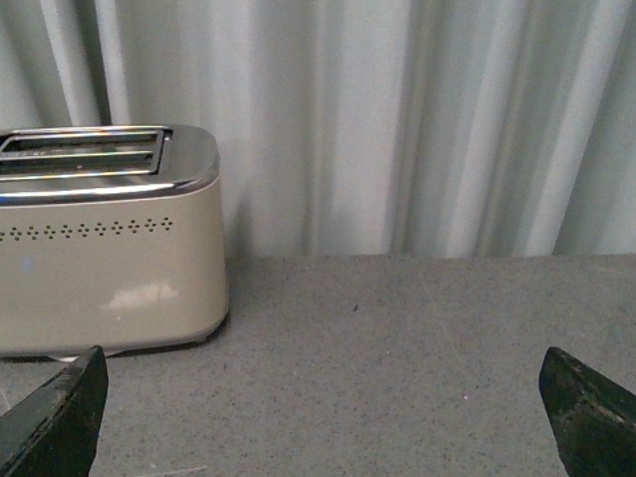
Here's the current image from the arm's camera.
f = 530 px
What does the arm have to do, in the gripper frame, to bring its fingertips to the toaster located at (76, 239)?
16.7 cm to the left; 14.4 cm down; 29.8 cm forward
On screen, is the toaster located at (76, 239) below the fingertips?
no
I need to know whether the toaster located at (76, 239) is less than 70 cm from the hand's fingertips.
yes
